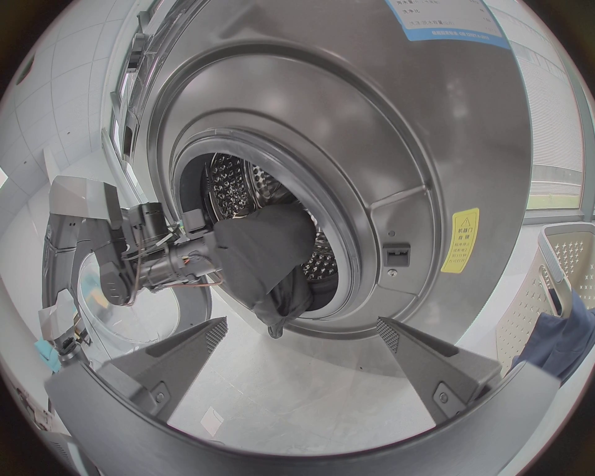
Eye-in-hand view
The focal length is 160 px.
camera distance difference the spot at pixel (384,249) vs the spot at pixel (268,110) ... 1.1 in
depth at the spot at pixel (349,360) ... 13.0 in
3D distance between the spot at pixel (268,110) and the spot at pixel (354,208) ... 3.8 in
the spot at pixel (350,156) distance from lens ... 3.7 in
distance from camera to the spot at pixel (270,132) ... 4.3 in
the spot at pixel (354,208) distance from viewpoint ... 4.6 in
estimated depth of the spot at pixel (313,338) ... 12.1 in
